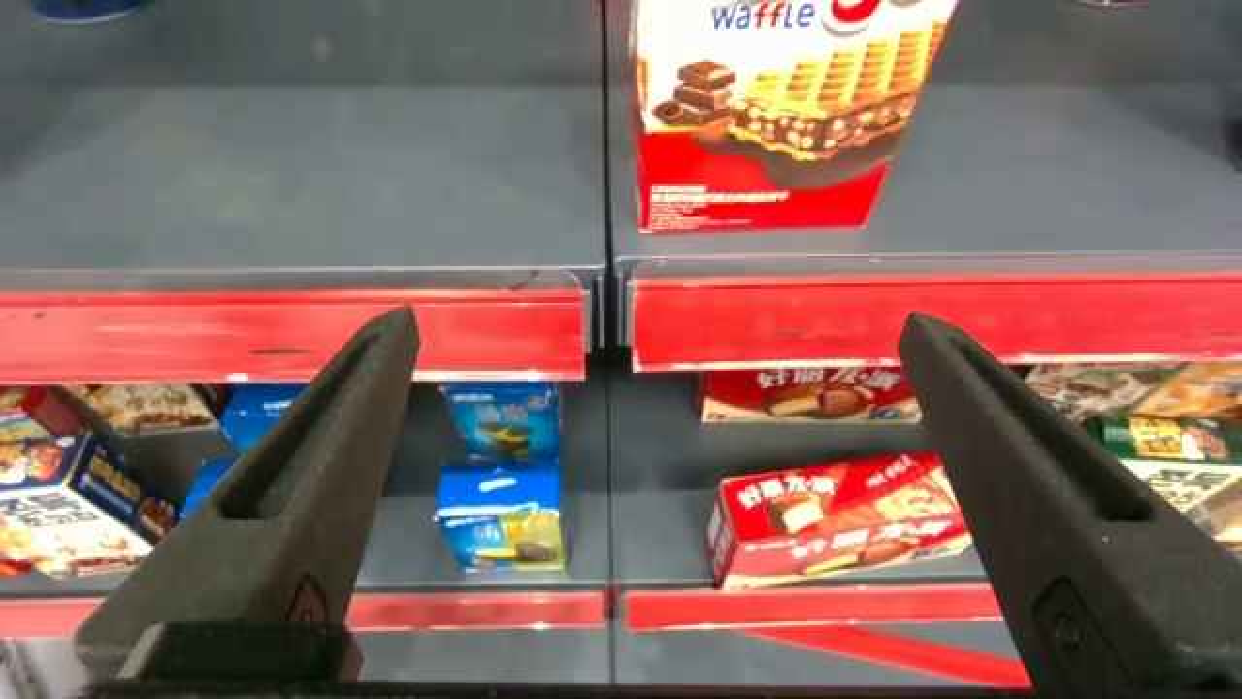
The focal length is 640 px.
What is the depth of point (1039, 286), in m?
0.247
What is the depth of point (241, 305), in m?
0.248
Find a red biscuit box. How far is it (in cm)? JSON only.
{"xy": [812, 523], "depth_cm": 48.8}
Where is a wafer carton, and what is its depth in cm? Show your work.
Position in the image: (779, 84)
Edge pixels: (637, 116), (911, 116)
Size in pixels = 911 - 637 = 274 px
Real size ≈ 9.6 cm
Depth = focal length × real size / size in pixels = 640 × 9.6 / 274 = 22.4 cm
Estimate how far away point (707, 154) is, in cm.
23.0
